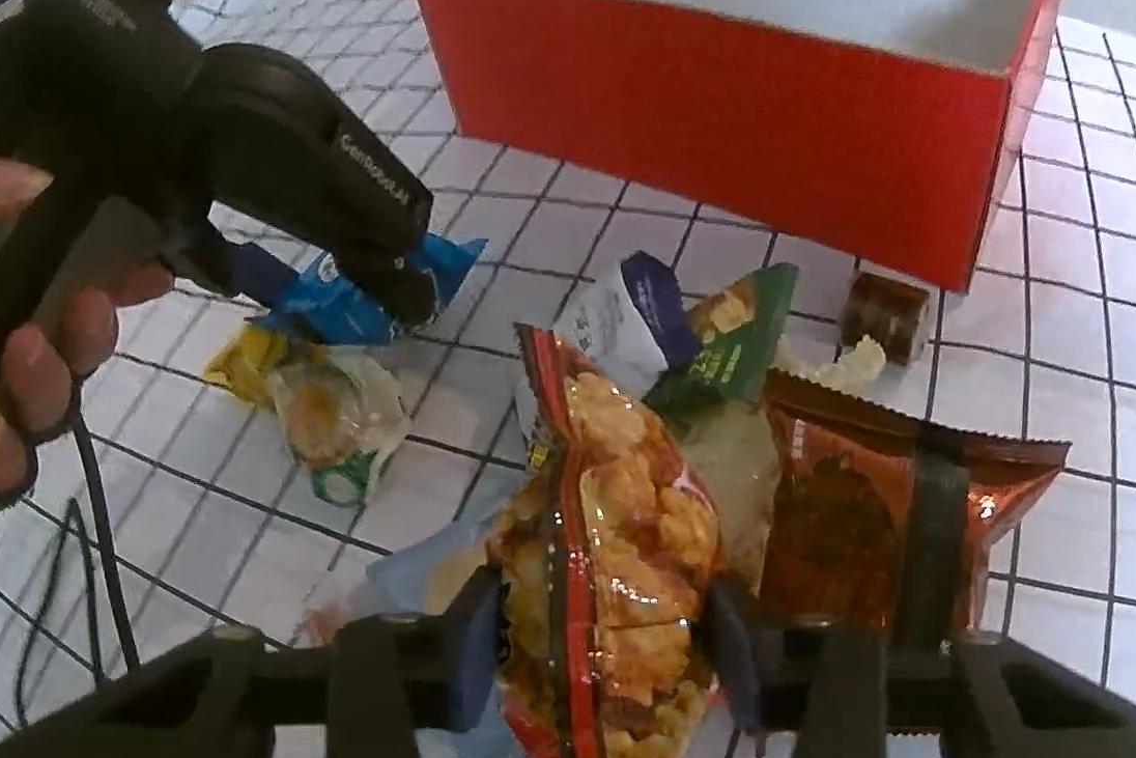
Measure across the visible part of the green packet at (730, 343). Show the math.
Real size ≈ 5.6 cm
Edges: (688, 423), (772, 265)
Size in the image = √((772 - 688)² + (423 - 265)²) = 179 px
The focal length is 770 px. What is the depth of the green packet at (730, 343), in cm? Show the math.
Distance = focal length · real size / size in the image = 770 · 5.6 / 179 = 24.1 cm
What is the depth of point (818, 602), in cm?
18.8
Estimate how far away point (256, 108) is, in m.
0.16
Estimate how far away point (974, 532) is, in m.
0.17
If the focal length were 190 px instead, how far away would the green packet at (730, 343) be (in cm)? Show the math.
Distance = focal length · real size / size in the image = 190 · 5.6 / 179 = 5.9 cm
